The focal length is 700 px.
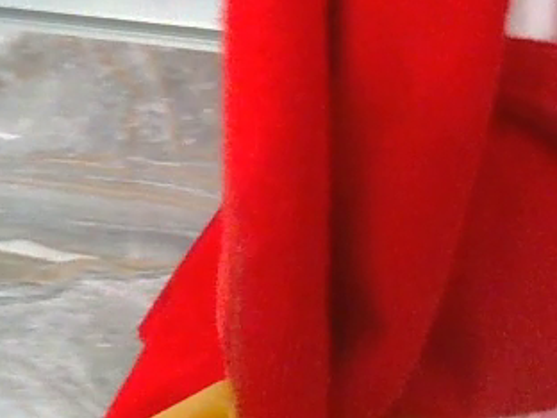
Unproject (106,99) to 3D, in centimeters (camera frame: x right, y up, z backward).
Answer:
(-8.3, 5.3, -33.3)

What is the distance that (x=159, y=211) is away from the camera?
0.318 m

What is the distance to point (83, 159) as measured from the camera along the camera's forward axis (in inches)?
12.90

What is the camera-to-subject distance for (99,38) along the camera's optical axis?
0.343 m

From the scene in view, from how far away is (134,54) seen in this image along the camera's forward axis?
1.104 ft

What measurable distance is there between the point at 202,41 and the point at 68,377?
16.6cm

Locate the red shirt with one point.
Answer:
(365, 83)

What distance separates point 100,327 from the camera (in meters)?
0.309

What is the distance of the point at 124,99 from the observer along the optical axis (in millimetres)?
332

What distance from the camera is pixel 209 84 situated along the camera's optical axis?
32.9 cm

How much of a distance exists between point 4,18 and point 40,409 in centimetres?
19.4

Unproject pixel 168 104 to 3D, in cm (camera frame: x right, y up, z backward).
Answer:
(-5.2, 5.0, -32.9)

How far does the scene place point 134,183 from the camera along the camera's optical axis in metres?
0.322
